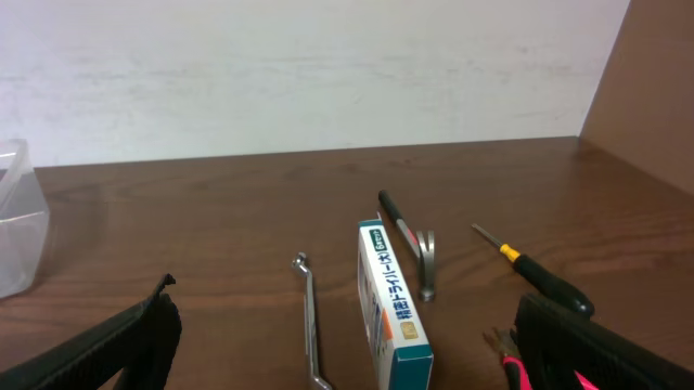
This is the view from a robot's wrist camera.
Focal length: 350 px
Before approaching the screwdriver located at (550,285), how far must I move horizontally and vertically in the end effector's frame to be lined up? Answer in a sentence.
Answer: To line the gripper up with the screwdriver located at (550,285) in its own frame, it should move 19 cm to the right and 14 cm down.
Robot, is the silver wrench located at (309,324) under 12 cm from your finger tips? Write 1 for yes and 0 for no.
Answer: 0
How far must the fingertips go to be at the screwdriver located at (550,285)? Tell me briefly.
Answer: Approximately 29 cm.
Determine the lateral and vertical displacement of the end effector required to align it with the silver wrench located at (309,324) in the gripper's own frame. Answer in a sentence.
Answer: It's 3 cm to the left and 15 cm down in the gripper's frame.
